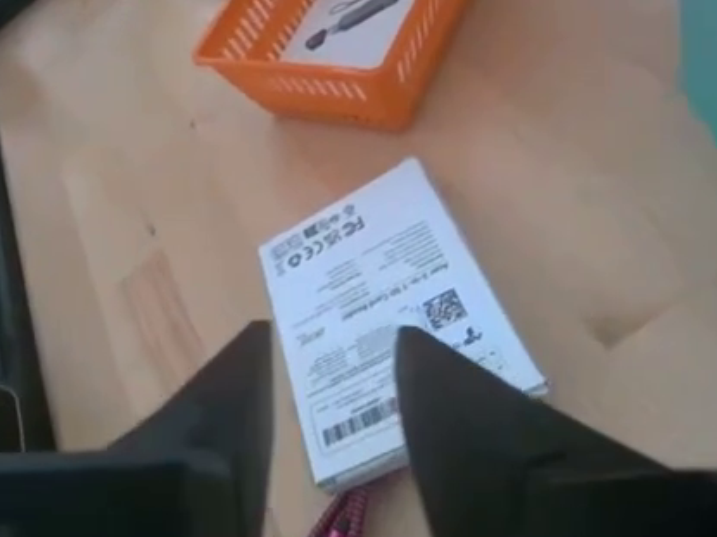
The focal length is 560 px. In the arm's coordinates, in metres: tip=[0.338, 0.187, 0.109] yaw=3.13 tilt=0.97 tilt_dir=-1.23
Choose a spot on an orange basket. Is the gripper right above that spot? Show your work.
Orange basket: at (344, 16)
Where the gripper would land: (474, 461)
Error right in the image ≈ -0.030 m
Error up in the image ≈ 0.234 m
Image right, in the arm's axes = (cos(yaw), sin(yaw)) = (cos(3.13), sin(3.13)) = (-1.000, 0.012)
Image up, in the arm's axes = (-sin(yaw), cos(yaw)) = (-0.012, -1.000)
Move = error right × image right + error up × image up = -0.030 × (-1.000, 0.012) + 0.234 × (-0.012, -1.000) = (0.027, -0.234) m
New position = tip + move = (0.338, 0.187) + (0.027, -0.234) = (0.365, -0.047) m
Length of the move = √(0.027² + (-0.234)²) = 0.236 m
Lined up (within 0.02 m)? 0.236 ≥ 0.02, so no
